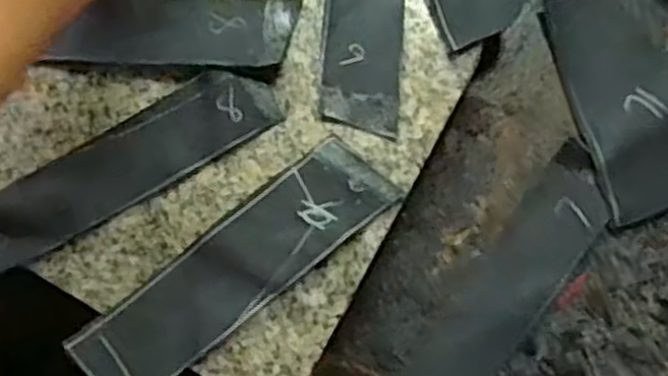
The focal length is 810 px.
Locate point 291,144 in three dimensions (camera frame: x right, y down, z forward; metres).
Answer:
(-0.015, -0.016, 0.290)

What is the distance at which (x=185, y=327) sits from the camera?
0.274 m

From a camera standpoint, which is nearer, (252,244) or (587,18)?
(252,244)

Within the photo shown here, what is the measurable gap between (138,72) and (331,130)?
0.244 feet

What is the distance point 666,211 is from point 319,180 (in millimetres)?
132

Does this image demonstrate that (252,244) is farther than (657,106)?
No

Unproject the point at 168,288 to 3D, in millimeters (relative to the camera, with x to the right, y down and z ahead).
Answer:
(-57, 34, 275)

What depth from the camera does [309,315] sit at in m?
0.278

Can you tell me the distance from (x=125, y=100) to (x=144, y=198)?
0.038m

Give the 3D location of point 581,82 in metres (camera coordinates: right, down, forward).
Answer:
(0.096, -0.041, 0.319)

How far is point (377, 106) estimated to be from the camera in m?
0.294

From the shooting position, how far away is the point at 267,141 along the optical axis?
0.949ft

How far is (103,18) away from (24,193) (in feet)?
0.234

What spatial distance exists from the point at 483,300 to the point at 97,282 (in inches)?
5.47

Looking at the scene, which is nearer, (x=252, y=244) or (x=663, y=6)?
(x=252, y=244)

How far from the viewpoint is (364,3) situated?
0.302 meters

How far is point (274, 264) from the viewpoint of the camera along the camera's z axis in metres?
0.280

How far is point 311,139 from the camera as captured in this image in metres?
0.291

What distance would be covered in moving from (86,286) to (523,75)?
0.602 feet

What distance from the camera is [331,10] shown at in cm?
30.1

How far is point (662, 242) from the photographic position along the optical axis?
1.009 feet
